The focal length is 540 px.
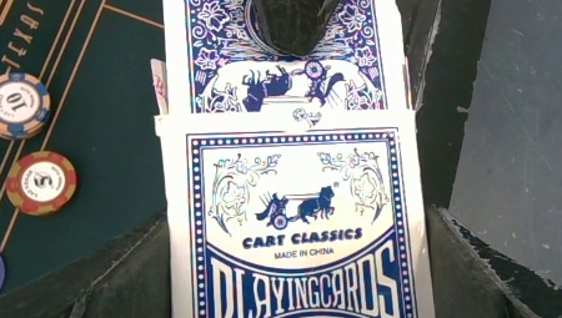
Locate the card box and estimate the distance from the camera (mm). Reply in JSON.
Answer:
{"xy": [299, 284], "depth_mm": 130}

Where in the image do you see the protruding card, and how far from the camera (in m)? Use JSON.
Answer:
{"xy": [280, 61], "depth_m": 0.138}

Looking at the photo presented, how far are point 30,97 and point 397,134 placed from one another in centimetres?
30.3

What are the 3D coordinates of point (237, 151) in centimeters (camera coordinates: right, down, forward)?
(-1.0, -0.2, 13.2)

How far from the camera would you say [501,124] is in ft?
1.518

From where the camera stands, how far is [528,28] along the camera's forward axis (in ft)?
1.583

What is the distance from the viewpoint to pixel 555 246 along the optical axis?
1.502 feet

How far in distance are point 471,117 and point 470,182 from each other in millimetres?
57

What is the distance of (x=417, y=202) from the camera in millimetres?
137

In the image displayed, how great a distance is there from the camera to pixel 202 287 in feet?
0.418

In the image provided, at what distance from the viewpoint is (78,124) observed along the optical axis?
15.47 inches

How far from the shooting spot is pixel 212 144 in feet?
0.431

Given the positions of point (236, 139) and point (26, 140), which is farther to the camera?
point (26, 140)

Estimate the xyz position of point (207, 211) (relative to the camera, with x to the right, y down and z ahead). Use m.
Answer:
(-0.017, 0.012, 0.129)

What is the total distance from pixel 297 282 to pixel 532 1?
18.36 inches

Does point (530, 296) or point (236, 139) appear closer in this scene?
point (530, 296)

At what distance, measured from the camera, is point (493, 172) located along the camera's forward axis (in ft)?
1.490

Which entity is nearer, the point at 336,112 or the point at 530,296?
the point at 530,296
